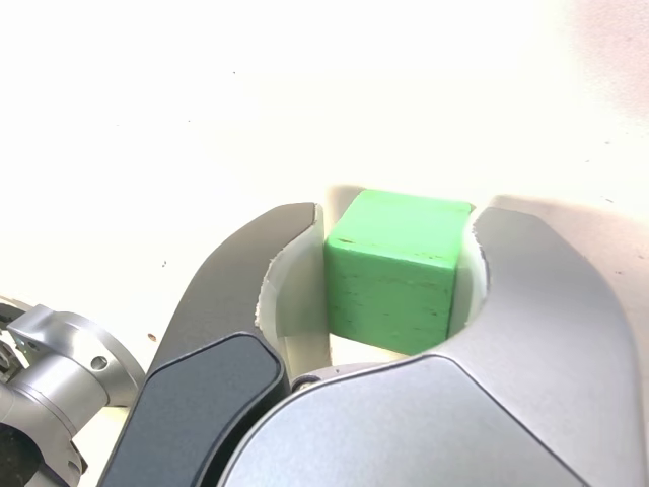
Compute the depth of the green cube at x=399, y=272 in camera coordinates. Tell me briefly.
From the lens, the green cube at x=399, y=272 is about 11.3 cm away.

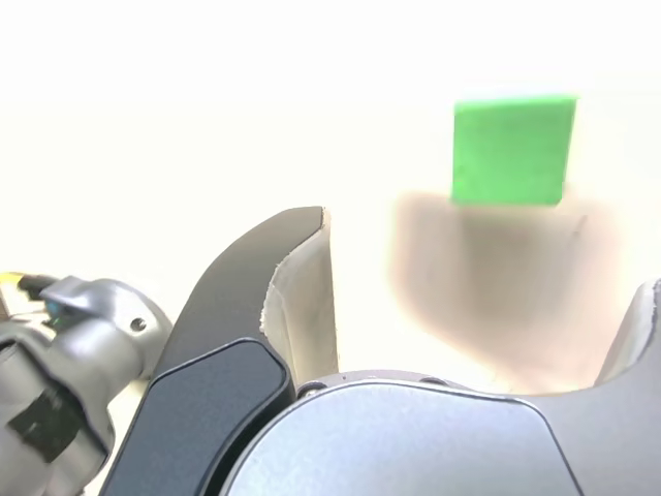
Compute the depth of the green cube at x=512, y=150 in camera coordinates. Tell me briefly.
From the lens, the green cube at x=512, y=150 is about 14.7 cm away.

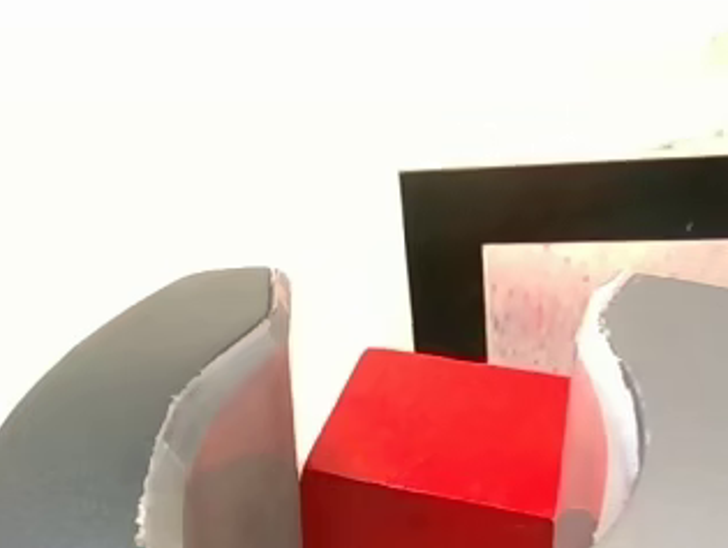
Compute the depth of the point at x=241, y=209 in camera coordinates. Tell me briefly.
From the lens, the point at x=241, y=209 is about 22.5 cm away.

